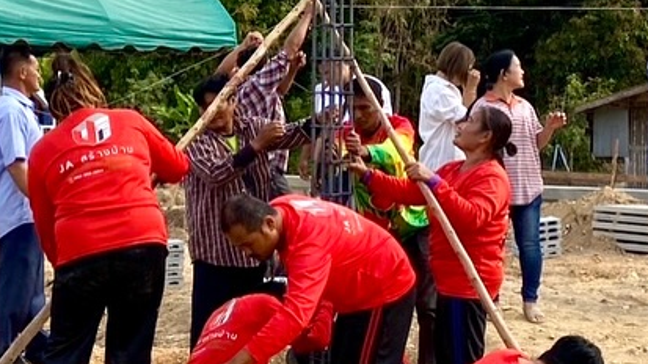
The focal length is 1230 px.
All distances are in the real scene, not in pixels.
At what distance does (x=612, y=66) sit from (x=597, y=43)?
885 mm

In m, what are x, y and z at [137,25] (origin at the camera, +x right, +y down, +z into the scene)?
(-2.32, -1.94, 15.19)

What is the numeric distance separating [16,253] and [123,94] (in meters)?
17.2

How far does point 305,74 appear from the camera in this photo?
2362 centimetres

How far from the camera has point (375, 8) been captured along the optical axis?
24129mm

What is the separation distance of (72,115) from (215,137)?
1171mm

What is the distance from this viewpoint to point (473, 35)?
27.6 meters

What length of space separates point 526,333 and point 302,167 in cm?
215

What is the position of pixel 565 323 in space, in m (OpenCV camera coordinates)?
(1.54, 0.90, 7.97)

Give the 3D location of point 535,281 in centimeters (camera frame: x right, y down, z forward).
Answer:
(134, 63, 791)

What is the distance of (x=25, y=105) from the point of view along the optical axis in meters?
6.27

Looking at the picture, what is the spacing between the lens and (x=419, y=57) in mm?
26486

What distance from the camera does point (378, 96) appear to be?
6.27 m

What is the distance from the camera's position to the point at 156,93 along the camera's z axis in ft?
77.0

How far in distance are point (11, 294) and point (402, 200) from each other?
2242mm

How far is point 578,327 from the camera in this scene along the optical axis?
7880mm

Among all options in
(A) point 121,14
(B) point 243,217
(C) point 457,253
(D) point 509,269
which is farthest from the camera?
(A) point 121,14

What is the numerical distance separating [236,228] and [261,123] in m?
1.57

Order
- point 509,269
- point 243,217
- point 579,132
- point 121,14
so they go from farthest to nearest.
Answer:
1. point 579,132
2. point 121,14
3. point 509,269
4. point 243,217

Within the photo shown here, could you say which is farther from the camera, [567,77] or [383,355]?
[567,77]

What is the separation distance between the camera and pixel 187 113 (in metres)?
21.8

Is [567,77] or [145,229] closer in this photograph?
[145,229]

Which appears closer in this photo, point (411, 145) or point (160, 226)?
point (160, 226)
